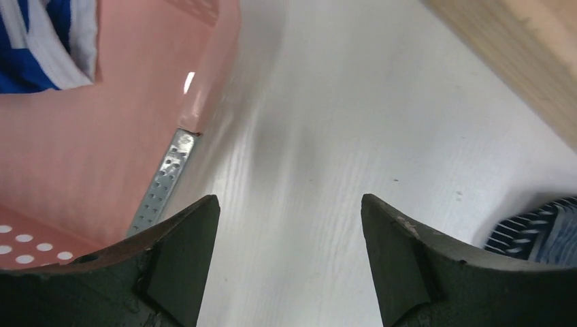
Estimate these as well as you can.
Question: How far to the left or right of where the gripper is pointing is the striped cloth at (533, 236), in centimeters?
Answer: 18.4 to the right

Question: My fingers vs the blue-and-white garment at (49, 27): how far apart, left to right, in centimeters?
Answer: 15.1 to the left

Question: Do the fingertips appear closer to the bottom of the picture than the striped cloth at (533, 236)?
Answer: no

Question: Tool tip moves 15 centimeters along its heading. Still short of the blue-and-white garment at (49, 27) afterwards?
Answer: no

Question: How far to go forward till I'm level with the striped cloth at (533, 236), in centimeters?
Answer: 1.6

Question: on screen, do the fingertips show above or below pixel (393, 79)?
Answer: below

